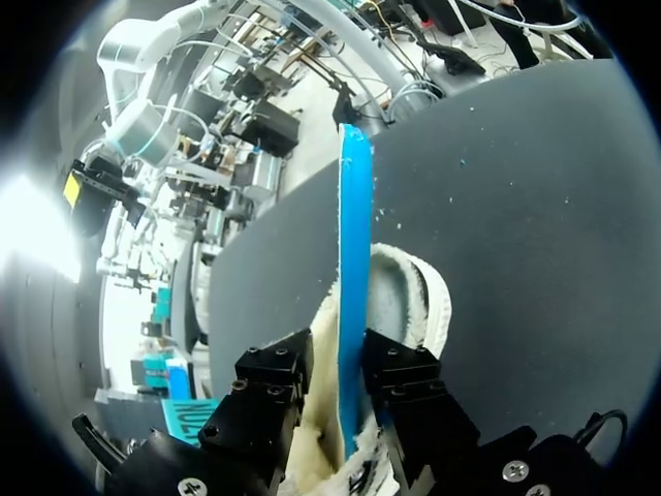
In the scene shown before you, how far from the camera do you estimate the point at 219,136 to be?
5.548 feet

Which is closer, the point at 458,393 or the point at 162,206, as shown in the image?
the point at 458,393

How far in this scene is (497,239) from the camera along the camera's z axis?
12.1 centimetres

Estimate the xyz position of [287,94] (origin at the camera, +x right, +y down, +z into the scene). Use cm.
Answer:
(-86.4, -265.6, 279.3)

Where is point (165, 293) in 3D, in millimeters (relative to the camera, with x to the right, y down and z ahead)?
(-2085, 454, 1966)

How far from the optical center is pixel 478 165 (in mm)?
135

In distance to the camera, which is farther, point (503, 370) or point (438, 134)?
point (438, 134)

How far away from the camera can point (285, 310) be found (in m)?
0.26

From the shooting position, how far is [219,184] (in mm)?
1847

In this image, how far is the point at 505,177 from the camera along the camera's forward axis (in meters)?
0.12

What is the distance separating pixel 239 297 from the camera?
376 mm

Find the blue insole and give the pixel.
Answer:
[355, 258]

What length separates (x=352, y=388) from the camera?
3.77 inches

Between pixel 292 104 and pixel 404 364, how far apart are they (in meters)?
3.28

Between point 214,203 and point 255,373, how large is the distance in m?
2.44

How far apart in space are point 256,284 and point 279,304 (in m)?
0.08

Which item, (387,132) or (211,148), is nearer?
(387,132)

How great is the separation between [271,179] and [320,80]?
5.378ft
